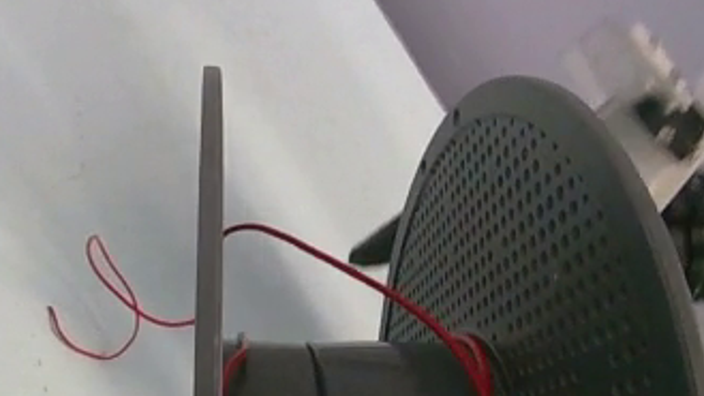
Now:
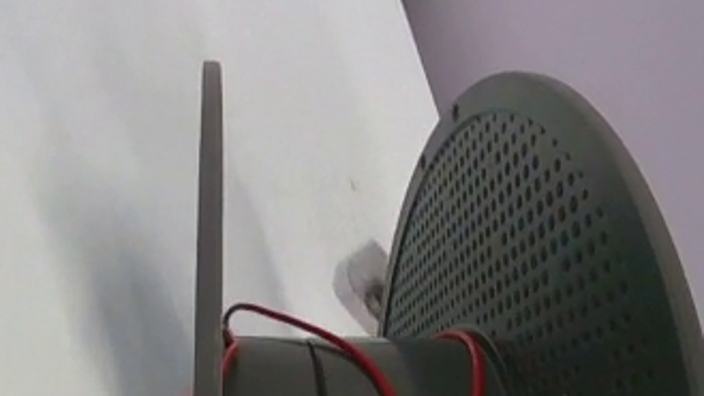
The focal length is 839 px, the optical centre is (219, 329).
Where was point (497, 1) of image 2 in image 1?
out of view
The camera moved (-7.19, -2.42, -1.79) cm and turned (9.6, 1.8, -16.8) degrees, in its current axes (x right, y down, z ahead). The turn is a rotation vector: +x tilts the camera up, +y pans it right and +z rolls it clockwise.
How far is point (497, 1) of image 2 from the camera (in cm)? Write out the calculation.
In image 1: out of view, so can't triangulate
Depth ~ 81.8 cm
